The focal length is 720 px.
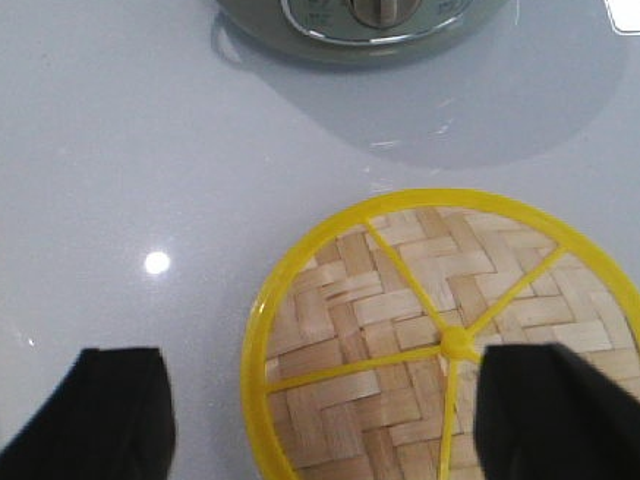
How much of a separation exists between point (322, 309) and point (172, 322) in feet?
0.31

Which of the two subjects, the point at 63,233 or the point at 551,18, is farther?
the point at 551,18

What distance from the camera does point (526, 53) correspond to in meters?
0.51

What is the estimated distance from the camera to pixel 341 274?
402mm

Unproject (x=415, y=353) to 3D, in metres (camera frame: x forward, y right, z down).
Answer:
(0.365, 0.048, 0.057)

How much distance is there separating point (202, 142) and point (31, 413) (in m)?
0.20

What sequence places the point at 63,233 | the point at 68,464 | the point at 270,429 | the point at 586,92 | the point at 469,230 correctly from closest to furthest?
the point at 68,464 < the point at 270,429 < the point at 469,230 < the point at 63,233 < the point at 586,92

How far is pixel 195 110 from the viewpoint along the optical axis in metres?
0.50

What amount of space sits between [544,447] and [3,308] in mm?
404

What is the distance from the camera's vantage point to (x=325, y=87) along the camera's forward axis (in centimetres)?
50.4

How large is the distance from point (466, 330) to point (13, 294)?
0.27 meters

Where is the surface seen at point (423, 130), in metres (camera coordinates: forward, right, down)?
(0.482, 0.070, -0.073)

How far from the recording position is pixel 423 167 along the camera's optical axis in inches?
18.41

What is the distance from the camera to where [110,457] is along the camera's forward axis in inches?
3.36

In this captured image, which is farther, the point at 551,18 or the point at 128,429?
the point at 551,18

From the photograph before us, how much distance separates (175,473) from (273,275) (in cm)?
11.6

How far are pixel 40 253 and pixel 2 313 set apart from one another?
42 mm

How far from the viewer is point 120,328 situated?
42.1 cm

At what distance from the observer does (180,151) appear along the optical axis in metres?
0.48

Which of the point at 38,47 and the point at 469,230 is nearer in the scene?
the point at 469,230

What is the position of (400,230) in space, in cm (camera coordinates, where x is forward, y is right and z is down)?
(41.5, 4.6, -0.6)

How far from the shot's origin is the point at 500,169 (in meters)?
0.46

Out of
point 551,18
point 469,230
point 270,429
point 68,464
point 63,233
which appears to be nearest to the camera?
point 68,464
